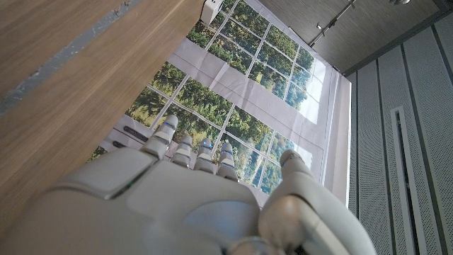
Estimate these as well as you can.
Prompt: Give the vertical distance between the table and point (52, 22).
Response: It's 0.0cm up.

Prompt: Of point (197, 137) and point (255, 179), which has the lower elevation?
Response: Point (197, 137) is lower.

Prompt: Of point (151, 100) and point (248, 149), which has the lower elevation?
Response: Point (151, 100) is lower.

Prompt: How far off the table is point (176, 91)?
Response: Its height is 8.2cm.

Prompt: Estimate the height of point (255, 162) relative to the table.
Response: Its height is 43.8cm.

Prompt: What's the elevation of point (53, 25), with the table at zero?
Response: Its height is 0.0cm.

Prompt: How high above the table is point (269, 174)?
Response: Its height is 50.6cm.

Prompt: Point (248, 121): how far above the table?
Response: It's 36.1cm up.

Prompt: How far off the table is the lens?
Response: The camera is at 18.9cm.

